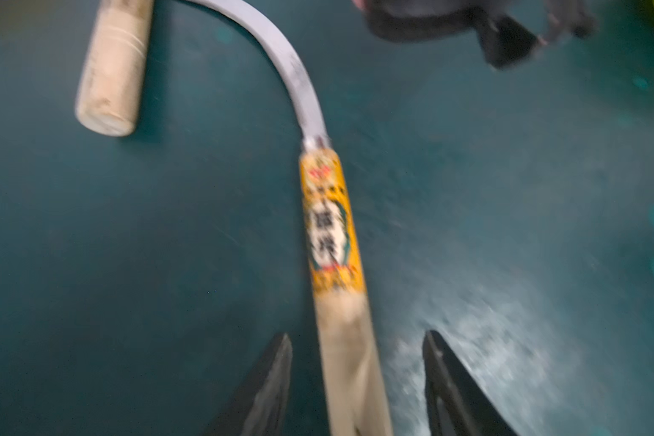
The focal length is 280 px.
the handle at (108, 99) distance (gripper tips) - 16.3 centimeters
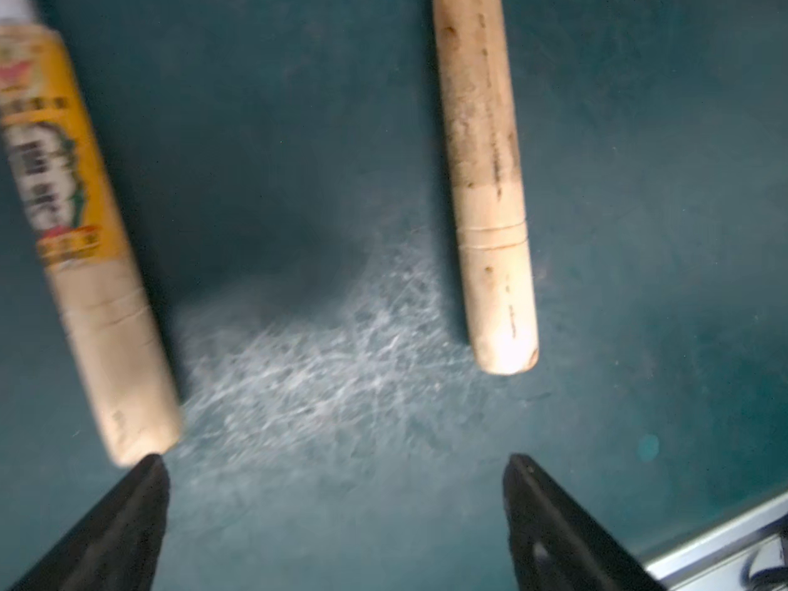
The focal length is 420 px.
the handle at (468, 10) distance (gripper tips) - 13.3 centimeters
